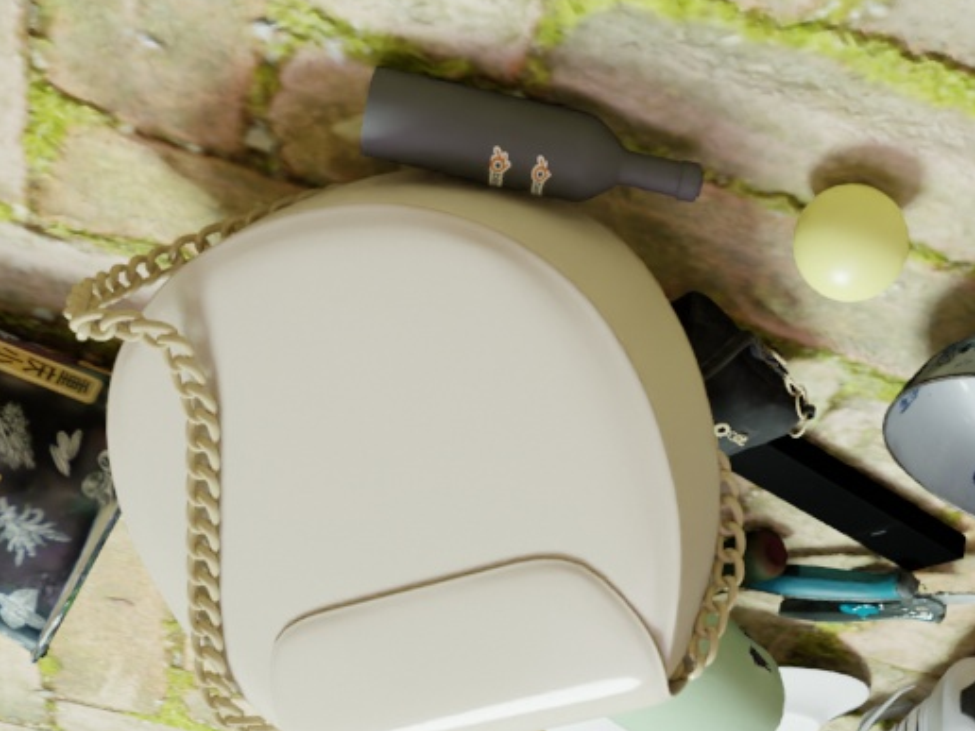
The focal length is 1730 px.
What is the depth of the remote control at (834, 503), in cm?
78.6
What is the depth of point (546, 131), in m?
0.57
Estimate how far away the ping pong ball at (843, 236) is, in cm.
59.8
